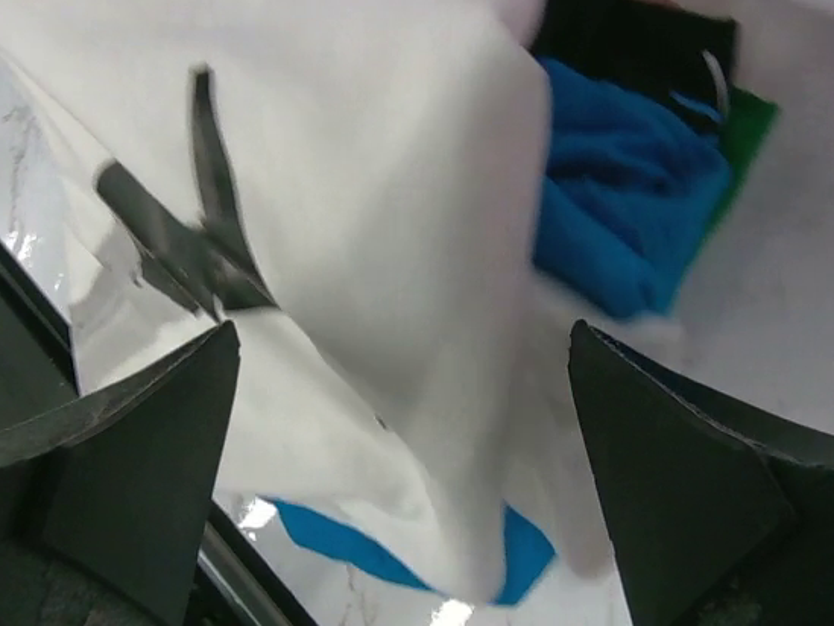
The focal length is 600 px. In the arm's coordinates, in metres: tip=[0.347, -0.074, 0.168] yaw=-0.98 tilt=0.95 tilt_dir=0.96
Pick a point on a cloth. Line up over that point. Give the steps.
Cloth: pixel (637, 184)
Spot straight below the gripper: (409, 343)
Error right in the picture ≈ 0.049 m
Error up in the picture ≈ 0.044 m
Picture right, in the arm's axes = (cos(yaw), sin(yaw)) = (cos(-0.98), sin(-0.98)) = (0.557, -0.830)
Picture up, in the arm's axes = (-sin(yaw), cos(yaw)) = (0.830, 0.557)
Move = error right × picture right + error up × picture up = 0.049 × (0.557, -0.830) + 0.044 × (0.830, 0.557) = (0.064, -0.016) m
Target = tip + move = (0.347, -0.074) + (0.064, -0.016) = (0.411, -0.090) m
Distance to move = √(0.064² + (-0.016)²) = 0.066 m
Lined up before moving (within 0.02 m)? 0.066 ≥ 0.02, so no
